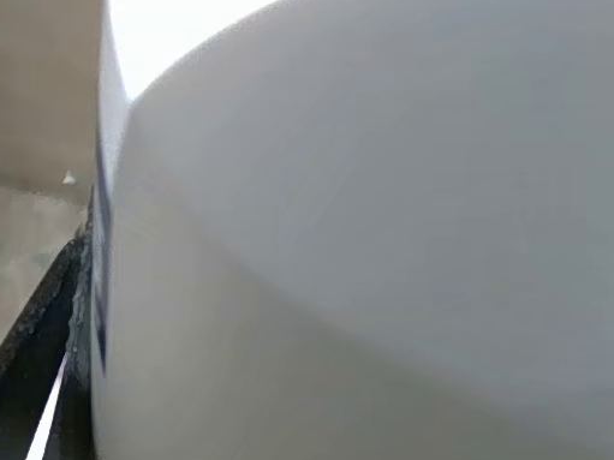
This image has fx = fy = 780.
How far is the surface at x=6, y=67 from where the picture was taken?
43.9cm
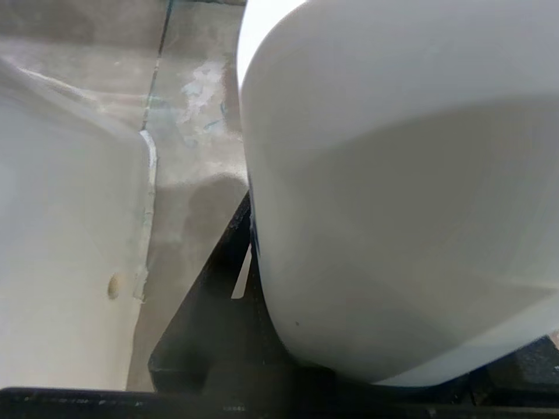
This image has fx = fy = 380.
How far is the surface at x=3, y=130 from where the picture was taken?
18.0cm
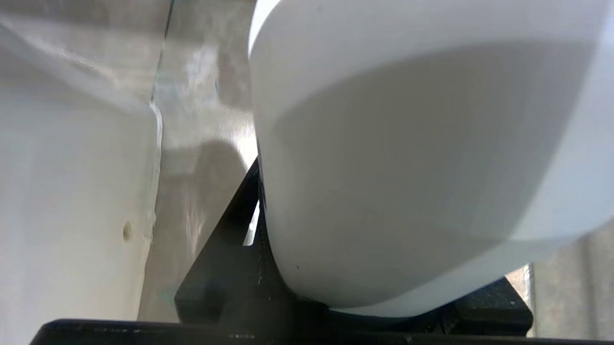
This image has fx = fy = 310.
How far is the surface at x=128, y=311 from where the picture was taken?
27.7cm
